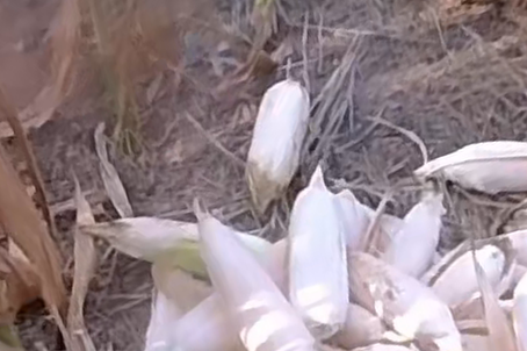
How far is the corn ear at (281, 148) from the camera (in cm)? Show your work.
Edge pixels: (292, 79), (260, 215)
Real size ≈ 19.8 cm
Size in the image = √((292 − 260)² + (215 − 79)²) = 140 px
Focal length ≈ 820 px
Distance from the camera = focal length × real size ÷ size in the image = 820 × 19.8 ÷ 140 = 116.0 cm
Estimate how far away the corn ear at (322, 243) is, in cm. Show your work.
Edge pixels: (317, 167), (323, 340)
Real size ≈ 19.7 cm
Size in the image = √((323 − 317)² + (340 − 167)²) = 173 px
Distance from the camera = focal length × real size ÷ size in the image = 820 × 19.7 ÷ 173 = 93.4 cm
